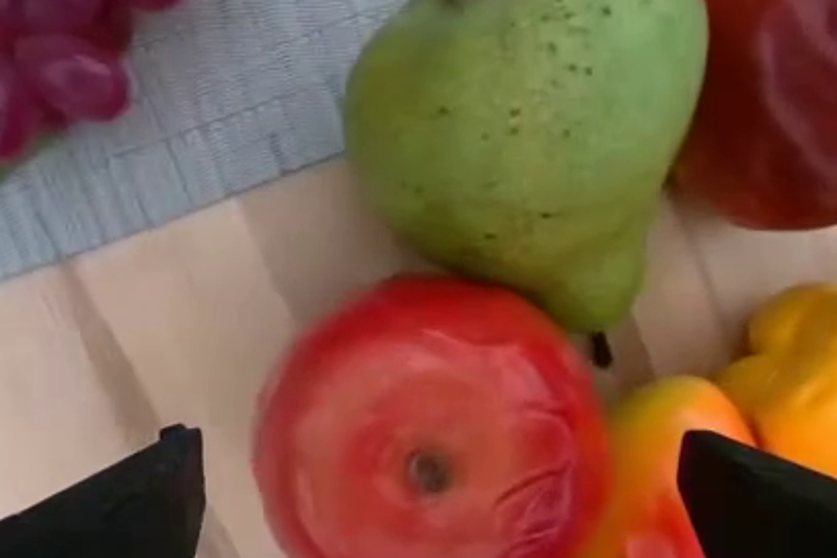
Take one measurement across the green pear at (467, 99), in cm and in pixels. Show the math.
Real span ~ 6.8 cm
Edges: (353, 66), (673, 161)
Span in pixels = sqrt((673 - 353)**2 + (161 - 66)**2) = 334 px
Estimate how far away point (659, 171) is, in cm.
13.6
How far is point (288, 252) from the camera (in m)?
0.183
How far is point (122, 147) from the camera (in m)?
0.174
